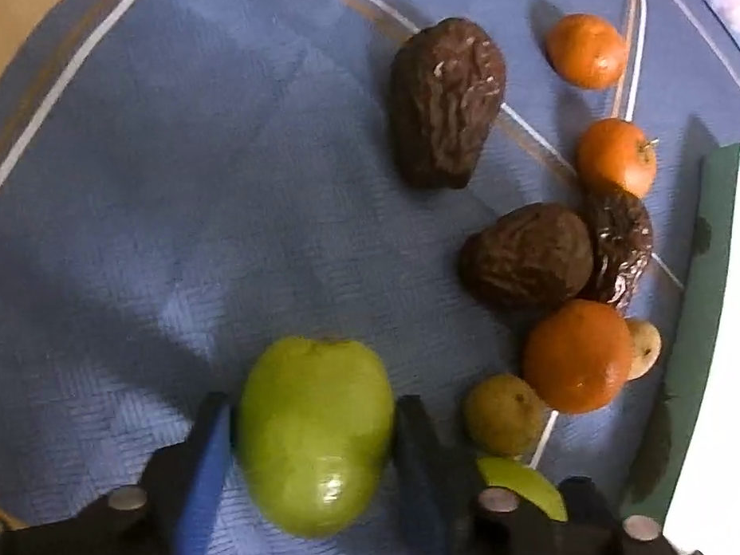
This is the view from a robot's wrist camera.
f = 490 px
A point further along the ray from the small tan fruit at (646, 336) past the dark wrinkled fruit at (450, 73) lies on which side of the dark wrinkled fruit at (450, 73), right or left?
(1) left
(2) right

1

Name the side of the rounder green fruit at (318, 407) where the small tan fruit at (646, 336) isn't, right or left.
(1) left
(2) right

1

Does moving the rounder green fruit at (318, 407) a short way to the left in the image take it farther from the dark wrinkled fruit at (450, 73)?
(1) yes
(2) no

1

If the camera focused exactly on the rounder green fruit at (318, 407), would the small tan fruit at (646, 336) be blurred because it lies in front of the focus or behind the focus?
(1) behind the focus
(2) in front of the focus

1

